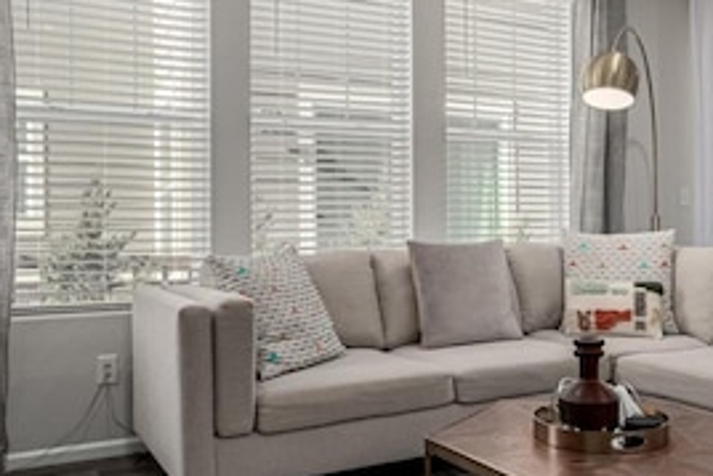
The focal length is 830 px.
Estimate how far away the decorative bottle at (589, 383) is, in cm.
223.6
